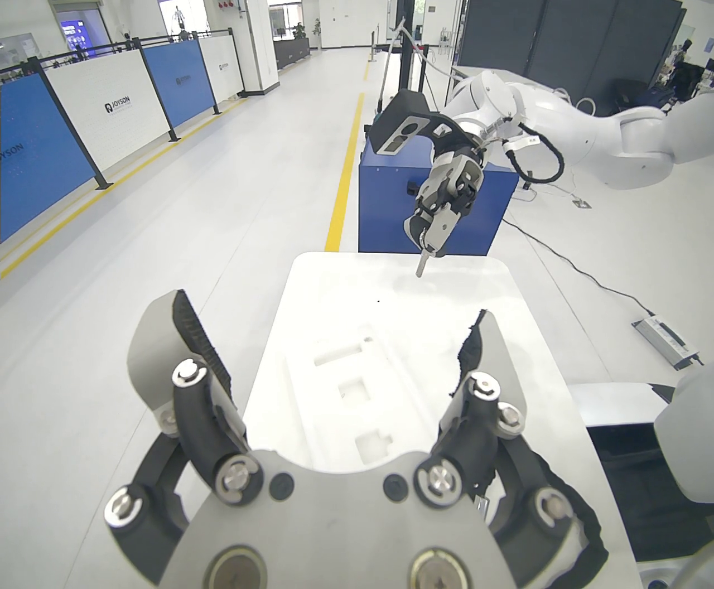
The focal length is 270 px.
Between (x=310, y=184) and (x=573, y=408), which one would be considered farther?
(x=310, y=184)

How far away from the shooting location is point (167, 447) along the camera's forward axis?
0.078 metres

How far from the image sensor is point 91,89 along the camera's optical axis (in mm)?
2416

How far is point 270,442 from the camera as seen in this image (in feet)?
1.422

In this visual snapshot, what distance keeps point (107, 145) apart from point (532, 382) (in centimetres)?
408.3

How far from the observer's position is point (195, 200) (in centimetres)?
236.0

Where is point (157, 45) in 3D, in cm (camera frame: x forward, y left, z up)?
(317.0, 241.6, 334.0)

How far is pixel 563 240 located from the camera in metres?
1.809

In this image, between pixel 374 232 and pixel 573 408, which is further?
pixel 374 232

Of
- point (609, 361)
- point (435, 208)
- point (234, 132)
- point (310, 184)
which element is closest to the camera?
point (435, 208)

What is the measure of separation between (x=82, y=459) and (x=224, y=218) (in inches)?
68.16

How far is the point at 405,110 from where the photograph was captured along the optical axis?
0.265 meters

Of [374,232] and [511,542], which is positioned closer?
[511,542]

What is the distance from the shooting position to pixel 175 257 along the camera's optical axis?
1.811 m

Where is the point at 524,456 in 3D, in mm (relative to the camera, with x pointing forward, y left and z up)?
(73, -52, -45)

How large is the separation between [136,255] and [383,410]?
2.131 m

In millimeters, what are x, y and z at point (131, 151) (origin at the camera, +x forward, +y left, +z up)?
(3026, 2503, 1778)

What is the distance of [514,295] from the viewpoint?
2.131 ft

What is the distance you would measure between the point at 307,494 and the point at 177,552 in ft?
0.090

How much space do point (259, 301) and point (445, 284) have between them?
1092 mm

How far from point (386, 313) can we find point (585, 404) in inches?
25.62

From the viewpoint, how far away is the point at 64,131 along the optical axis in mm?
2210

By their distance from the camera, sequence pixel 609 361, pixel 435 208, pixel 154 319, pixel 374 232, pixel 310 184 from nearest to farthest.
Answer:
pixel 154 319
pixel 435 208
pixel 374 232
pixel 609 361
pixel 310 184
